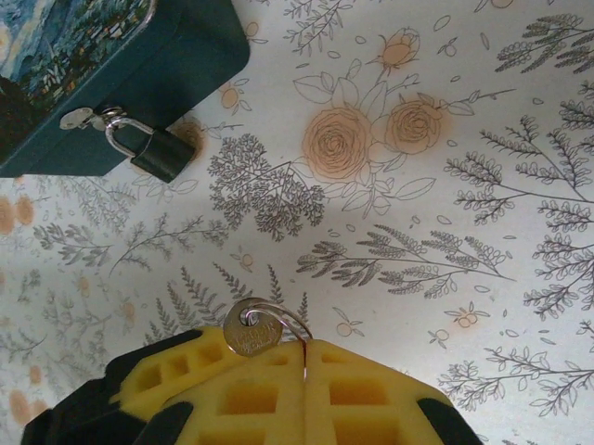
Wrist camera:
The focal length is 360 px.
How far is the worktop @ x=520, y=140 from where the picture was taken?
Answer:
Approx. 6.3 in.
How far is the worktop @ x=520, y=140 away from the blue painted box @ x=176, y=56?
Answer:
Approx. 6.7 in.
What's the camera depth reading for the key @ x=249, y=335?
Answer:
Approx. 4.0 in.
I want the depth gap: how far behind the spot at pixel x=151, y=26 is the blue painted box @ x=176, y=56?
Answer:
Approx. 1.0 in.
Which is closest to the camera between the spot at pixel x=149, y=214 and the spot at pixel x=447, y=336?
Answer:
The spot at pixel x=447, y=336.
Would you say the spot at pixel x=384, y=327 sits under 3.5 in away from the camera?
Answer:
No.
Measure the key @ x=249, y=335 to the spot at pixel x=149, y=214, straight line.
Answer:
Approx. 7.7 in.
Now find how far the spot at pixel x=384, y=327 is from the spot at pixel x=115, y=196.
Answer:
Approx. 8.8 in.
